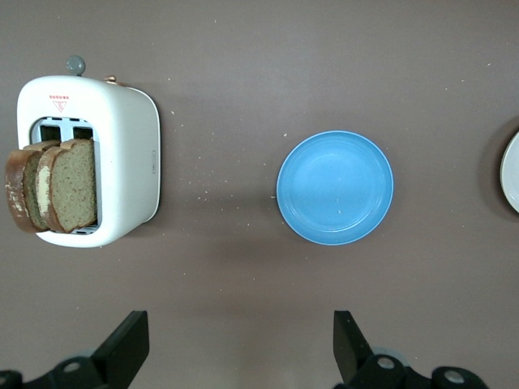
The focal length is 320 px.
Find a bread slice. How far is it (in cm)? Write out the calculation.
Pixel: (66, 176)
Opposite edges: (63, 141), (67, 232)
Apparent span = sqrt((67 - 63)^2 + (232 - 141)^2) = 91 px
True span ≈ 10.6 cm
Depth = focal length * true span / apparent span = 320 * 10.6 / 91 = 37.3 cm
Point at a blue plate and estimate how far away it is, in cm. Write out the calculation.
Pixel: (336, 177)
Opposite edges: (293, 229), (376, 146)
Apparent span = sqrt((376 - 293)^2 + (229 - 146)^2) = 117 px
True span ≈ 19.8 cm
Depth = focal length * true span / apparent span = 320 * 19.8 / 117 = 54.2 cm
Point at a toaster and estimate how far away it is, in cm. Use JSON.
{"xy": [60, 107], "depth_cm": 37.9}
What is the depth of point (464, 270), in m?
0.586
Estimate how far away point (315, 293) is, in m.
0.601
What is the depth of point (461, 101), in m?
0.523
